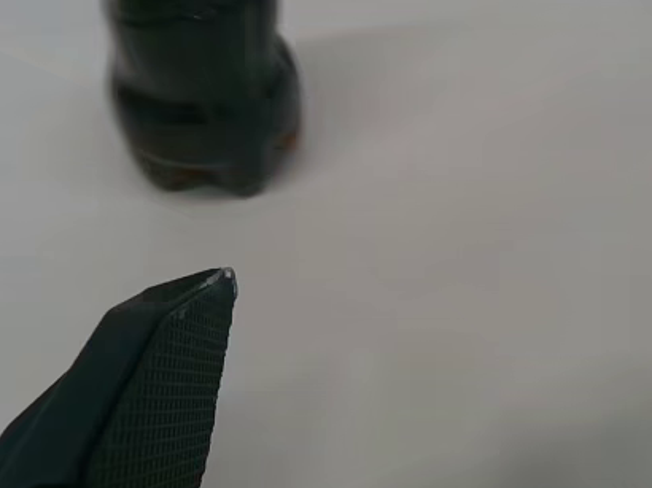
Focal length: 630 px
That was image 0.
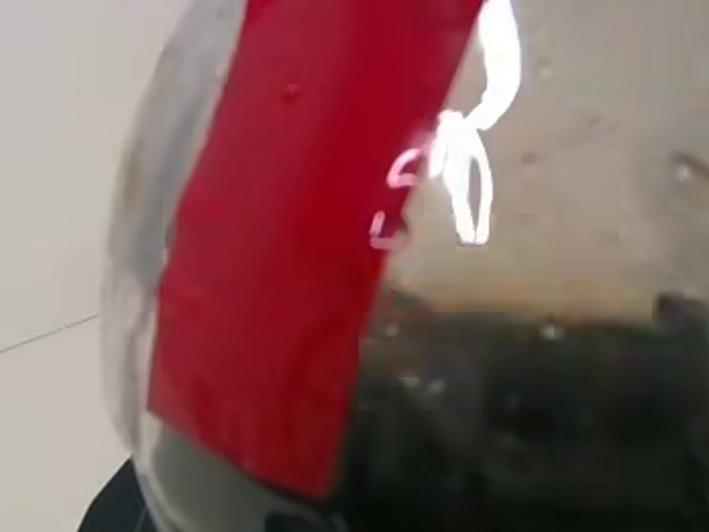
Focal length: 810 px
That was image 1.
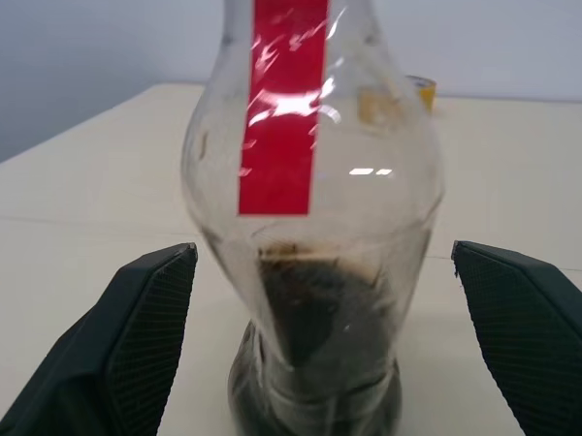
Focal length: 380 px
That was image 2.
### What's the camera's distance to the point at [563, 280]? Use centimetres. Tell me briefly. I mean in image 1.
Close to 18.2 cm.

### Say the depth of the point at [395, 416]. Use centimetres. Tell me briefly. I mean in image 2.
Approximately 12.2 cm.

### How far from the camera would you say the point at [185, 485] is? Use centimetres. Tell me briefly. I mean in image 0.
8.1 cm from the camera.

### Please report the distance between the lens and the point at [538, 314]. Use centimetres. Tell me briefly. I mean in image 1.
17.7 cm, roughly.

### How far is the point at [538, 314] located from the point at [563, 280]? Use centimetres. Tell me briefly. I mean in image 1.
Best guess: 1.1 cm.

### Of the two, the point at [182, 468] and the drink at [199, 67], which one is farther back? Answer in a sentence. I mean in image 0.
That would be the drink at [199, 67].

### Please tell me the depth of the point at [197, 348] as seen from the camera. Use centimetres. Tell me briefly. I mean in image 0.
Approximately 8.9 cm.

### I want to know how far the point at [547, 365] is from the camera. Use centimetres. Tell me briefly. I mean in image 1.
Maybe 14.6 cm.

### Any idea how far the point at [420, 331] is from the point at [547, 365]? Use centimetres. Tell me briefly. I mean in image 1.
Around 2.5 cm, point to point.

